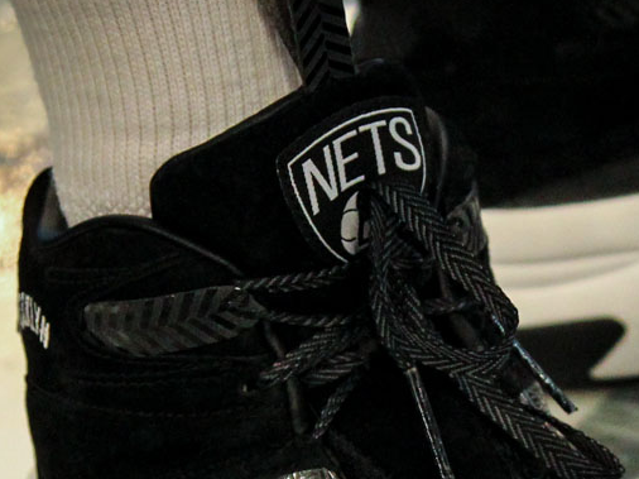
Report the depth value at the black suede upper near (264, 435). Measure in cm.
69.1 cm
